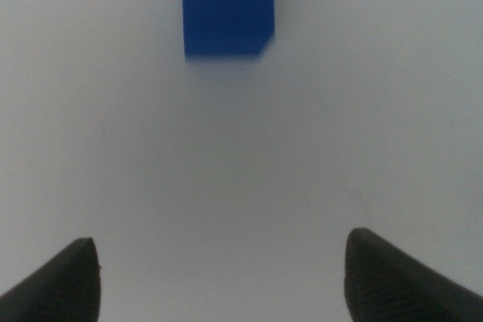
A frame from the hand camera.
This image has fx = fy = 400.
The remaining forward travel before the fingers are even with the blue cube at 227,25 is 12.1 cm.
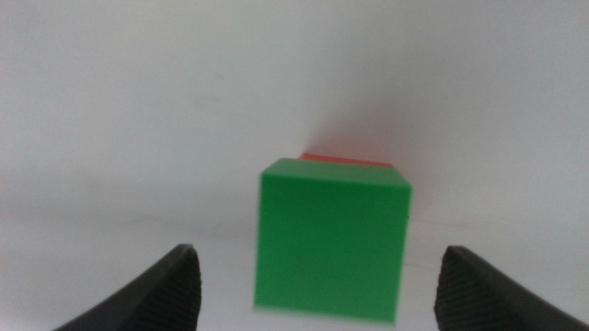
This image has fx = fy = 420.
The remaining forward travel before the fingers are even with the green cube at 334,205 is 3.1 cm.
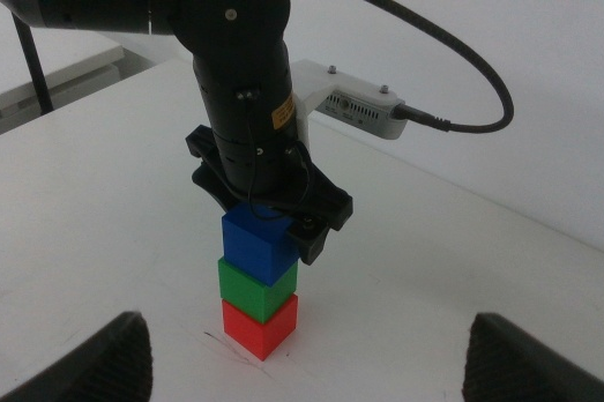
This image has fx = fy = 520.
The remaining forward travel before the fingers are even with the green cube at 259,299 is 28.4 cm.
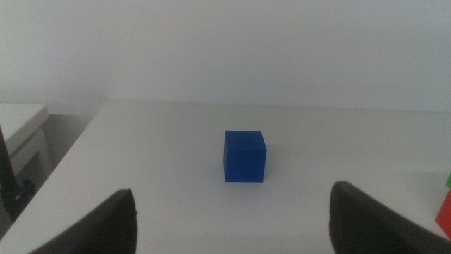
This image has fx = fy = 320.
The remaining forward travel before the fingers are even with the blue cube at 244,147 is 25.7 cm.
